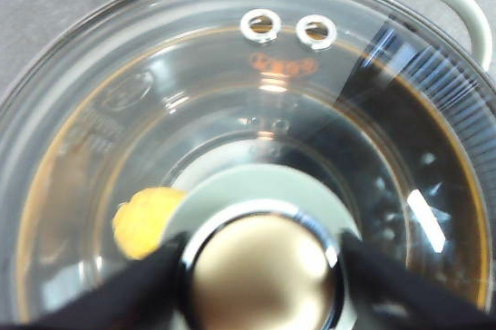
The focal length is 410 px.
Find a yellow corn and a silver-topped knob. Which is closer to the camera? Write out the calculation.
Yellow corn: at (143, 220), depth ≈ 20.6 cm
Silver-topped knob: at (262, 218), depth ≈ 10.7 cm
Depths: 10.7 < 20.6
Closer to the camera: silver-topped knob
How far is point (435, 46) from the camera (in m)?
0.182
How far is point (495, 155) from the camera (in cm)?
17.6
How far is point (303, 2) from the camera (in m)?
0.188
